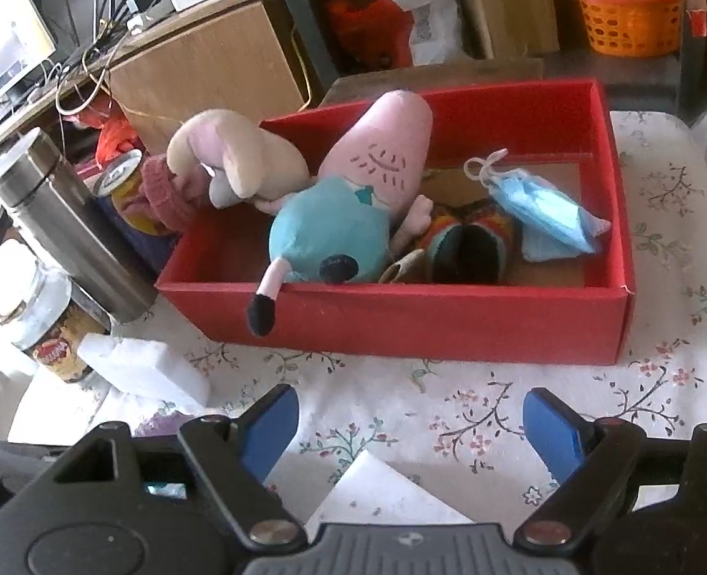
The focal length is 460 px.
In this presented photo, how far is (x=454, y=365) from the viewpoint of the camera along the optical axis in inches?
10.15

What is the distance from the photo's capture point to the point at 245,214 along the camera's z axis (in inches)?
14.13

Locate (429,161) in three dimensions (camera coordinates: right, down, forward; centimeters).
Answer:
(5.9, -10.1, 36.0)

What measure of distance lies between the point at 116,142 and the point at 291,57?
488mm

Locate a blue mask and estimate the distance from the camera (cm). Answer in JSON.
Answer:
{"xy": [543, 209], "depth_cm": 22.9}

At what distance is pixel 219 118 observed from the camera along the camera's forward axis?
0.869 feet

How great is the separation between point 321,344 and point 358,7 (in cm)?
57.0

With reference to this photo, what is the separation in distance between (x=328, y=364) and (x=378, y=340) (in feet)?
0.15

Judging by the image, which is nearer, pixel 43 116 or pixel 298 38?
pixel 298 38

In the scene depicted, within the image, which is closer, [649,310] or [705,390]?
[705,390]

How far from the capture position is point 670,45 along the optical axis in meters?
0.54

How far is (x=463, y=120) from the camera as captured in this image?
0.32 m

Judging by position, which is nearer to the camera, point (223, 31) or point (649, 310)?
point (649, 310)

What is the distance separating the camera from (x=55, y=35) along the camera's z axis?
3.093 feet

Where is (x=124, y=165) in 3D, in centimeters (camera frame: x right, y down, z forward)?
(-18.9, -9.8, 33.9)

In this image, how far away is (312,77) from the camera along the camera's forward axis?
705mm

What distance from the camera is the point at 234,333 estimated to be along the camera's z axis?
313mm

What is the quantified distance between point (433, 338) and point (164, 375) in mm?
164
